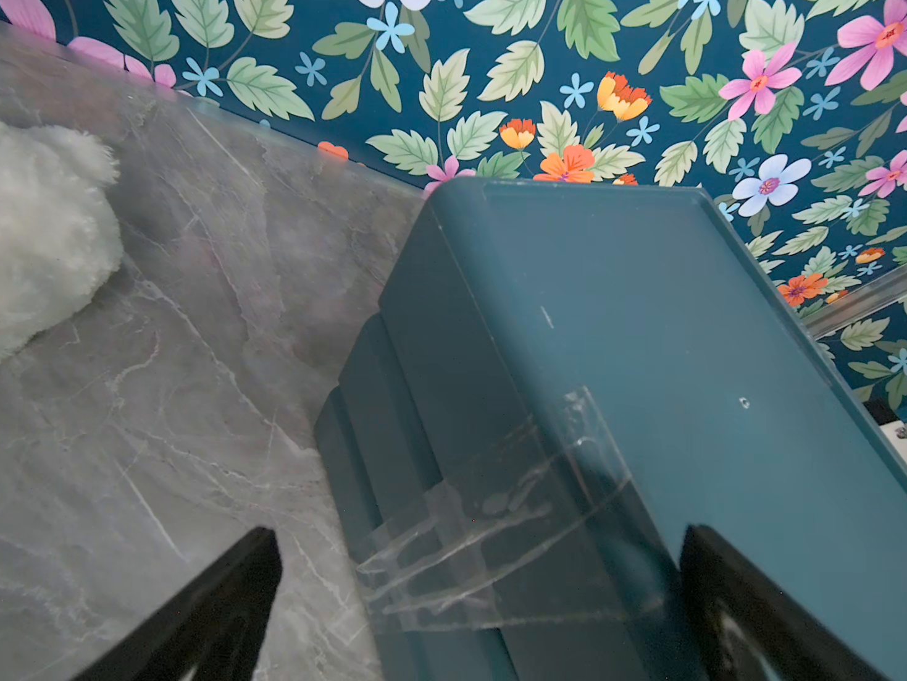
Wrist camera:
Which way should the end effector shift to line up with the white plush toy, left or right? Use a full sentence. In the photo, the white plush toy is found to the left of the gripper.
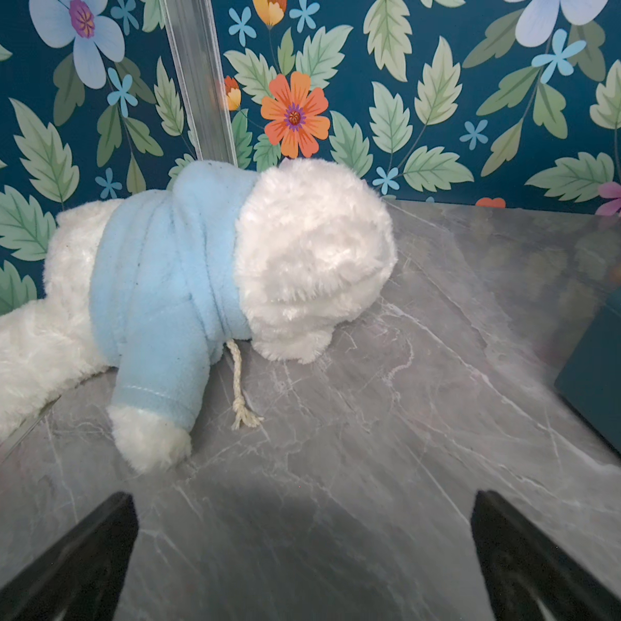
Which way should the end effector shift to line up with the white plush toy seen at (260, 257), left or right? Use a full sentence. In the photo, the white plush toy is found to the left of the gripper.
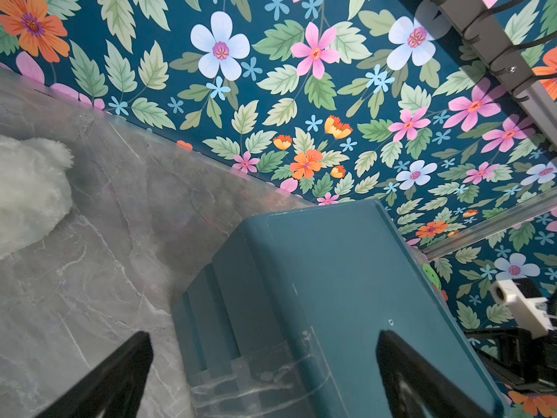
Which way should the end effector shift to line up with the white plush toy, left or right? Use a full sentence. In the photo, the white plush toy is found to the left of the gripper.
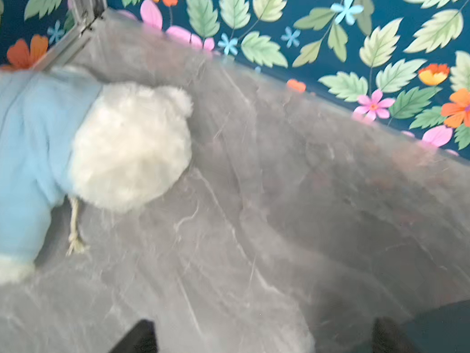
Which way should the end effector shift to line up with the white plush toy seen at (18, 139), left or right? Use a full sentence. In the photo, the white plush toy is found to the left of the gripper.
